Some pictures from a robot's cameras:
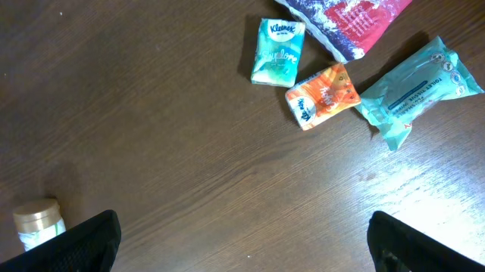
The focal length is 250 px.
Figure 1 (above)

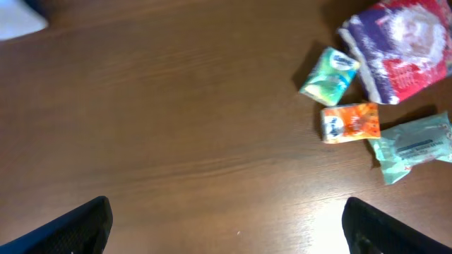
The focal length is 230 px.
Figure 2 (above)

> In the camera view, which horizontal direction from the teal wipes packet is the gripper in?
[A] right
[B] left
[B] left
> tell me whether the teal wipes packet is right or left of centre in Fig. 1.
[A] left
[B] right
[B] right
